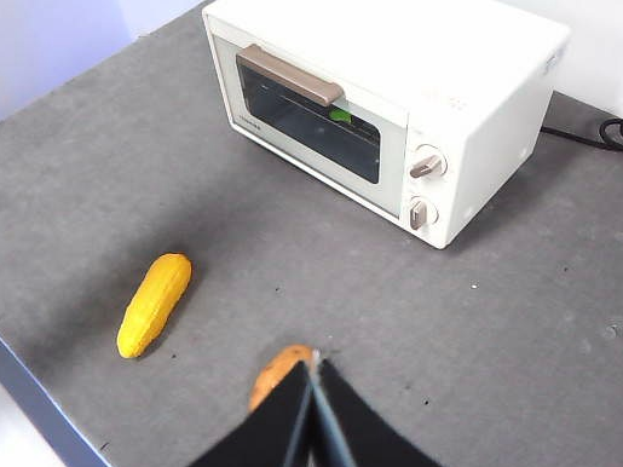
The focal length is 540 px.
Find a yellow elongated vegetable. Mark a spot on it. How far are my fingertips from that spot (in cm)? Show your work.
Where the fingertips would meet: at (314, 373), depth ≈ 13.4 cm
Yellow elongated vegetable: at (156, 304), depth ≈ 60.5 cm
Forward = object depth − fingertip depth = 60.5 − 13.4 = 47.1 cm
Right of the fingertips ≈ -17.5 cm
Down from the fingertips ≈ 1.4 cm
Total distance = √(forward² + right² + down²) = √(47.1² + (-17.5)² + 1.4²) = 50.3 cm
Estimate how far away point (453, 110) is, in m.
0.511
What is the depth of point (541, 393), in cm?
55.7
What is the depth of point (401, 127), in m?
0.547
